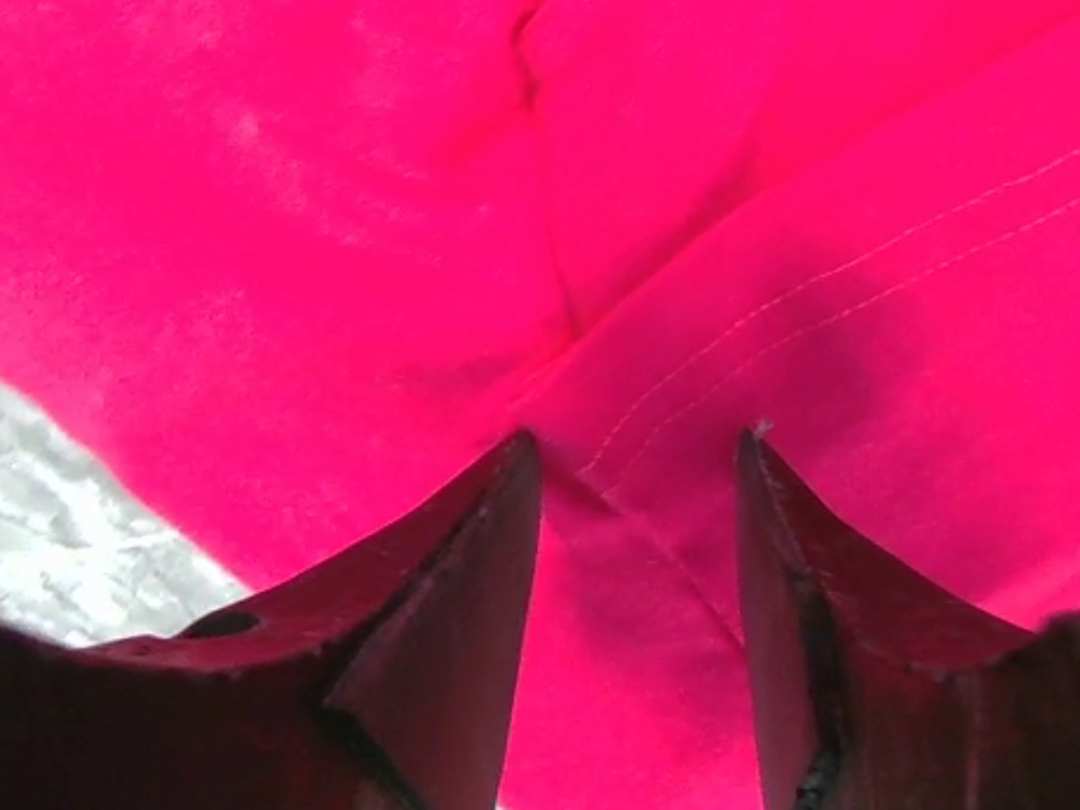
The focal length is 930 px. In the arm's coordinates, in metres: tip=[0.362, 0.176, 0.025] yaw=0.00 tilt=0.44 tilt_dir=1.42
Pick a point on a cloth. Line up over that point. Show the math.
Cloth: at (358, 130)
Where the gripper would land: (633, 457)
Gap right in the picture: about -0.038 m
Gap up in the picture: about 0.052 m
Picture right, in the arm's axes = (cos(yaw), sin(yaw)) = (cos(0.00), sin(0.00)) = (1.000, 0.000)
Picture up, in the arm's axes = (-sin(yaw), cos(yaw)) = (0.000, 1.000)
Move = gap right * picture right + gap up * picture up = -0.038 * (1.000, 0.000) + 0.052 * (0.000, 1.000) = (-0.038, 0.052) m
New position = tip + move = (0.362, 0.176) + (-0.038, 0.052) = (0.324, 0.228) m
Length of the move = sqrt((-0.038)^2 + 0.052^2) = 0.064 m
Lined up before moving (within 0.02 m)? 0.064 >= 0.02, so no
